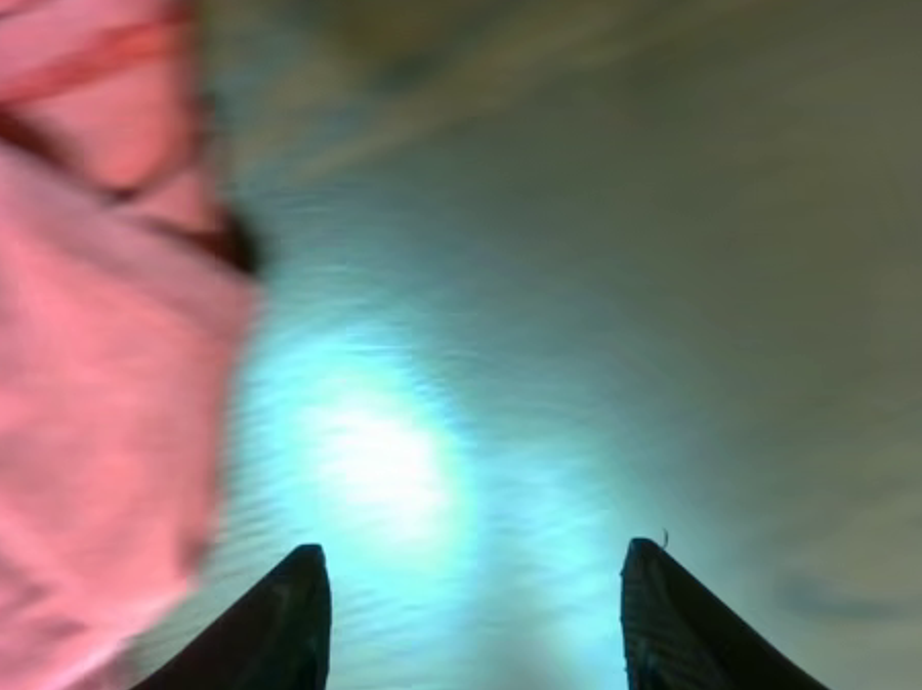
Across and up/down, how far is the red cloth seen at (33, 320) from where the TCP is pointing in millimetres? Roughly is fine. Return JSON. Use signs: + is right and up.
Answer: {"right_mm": -115, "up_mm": 7}
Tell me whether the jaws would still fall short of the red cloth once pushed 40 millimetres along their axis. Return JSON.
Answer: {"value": true}
